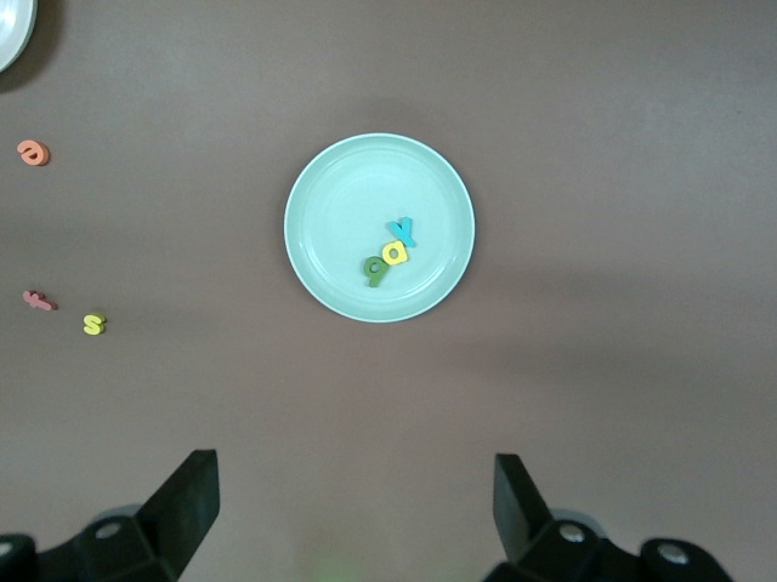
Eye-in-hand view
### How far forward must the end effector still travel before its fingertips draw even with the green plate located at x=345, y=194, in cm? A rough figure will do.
35 centimeters

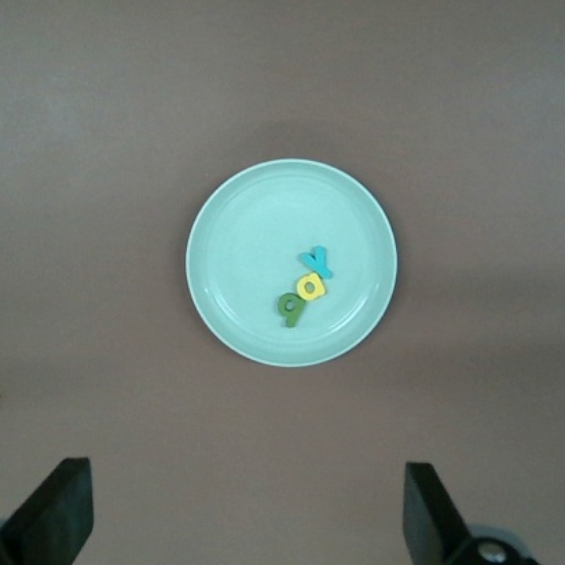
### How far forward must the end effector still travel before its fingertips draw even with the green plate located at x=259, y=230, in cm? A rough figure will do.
36 centimeters

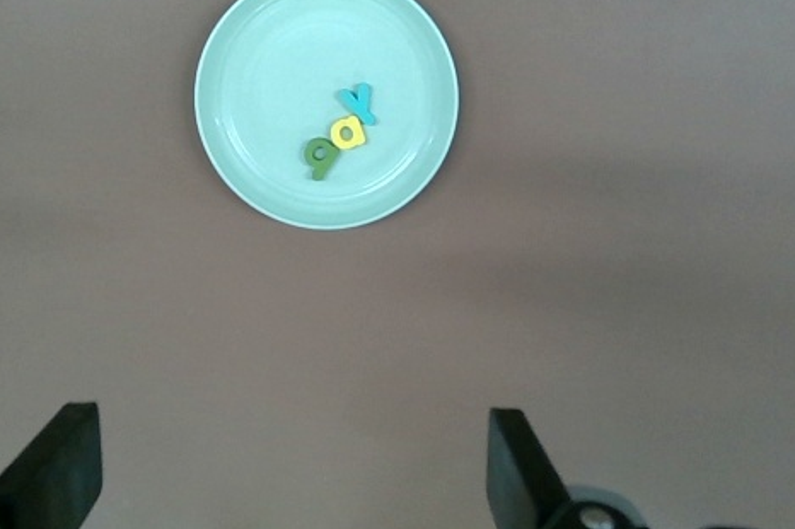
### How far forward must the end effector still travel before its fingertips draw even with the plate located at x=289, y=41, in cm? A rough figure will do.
36 centimeters

